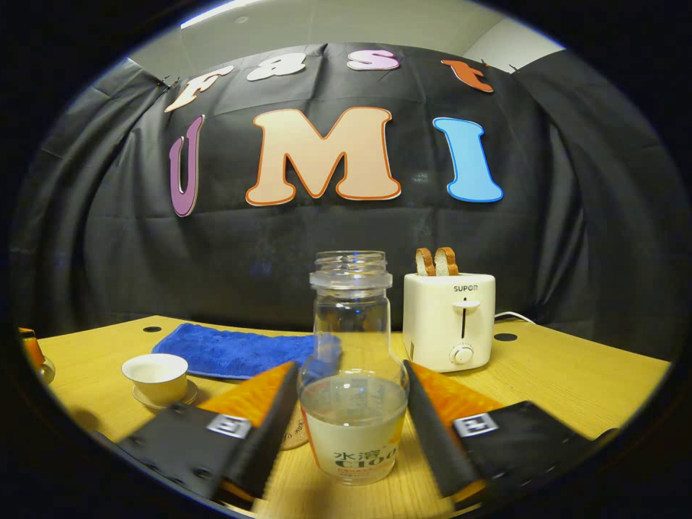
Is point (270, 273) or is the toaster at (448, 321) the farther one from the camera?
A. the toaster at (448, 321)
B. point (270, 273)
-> B
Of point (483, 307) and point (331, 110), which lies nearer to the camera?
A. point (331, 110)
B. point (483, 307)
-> B
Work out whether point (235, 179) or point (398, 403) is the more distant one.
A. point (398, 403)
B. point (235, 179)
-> B
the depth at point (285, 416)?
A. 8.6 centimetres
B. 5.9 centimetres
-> A
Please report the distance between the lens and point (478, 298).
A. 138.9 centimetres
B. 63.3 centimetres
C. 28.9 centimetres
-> C
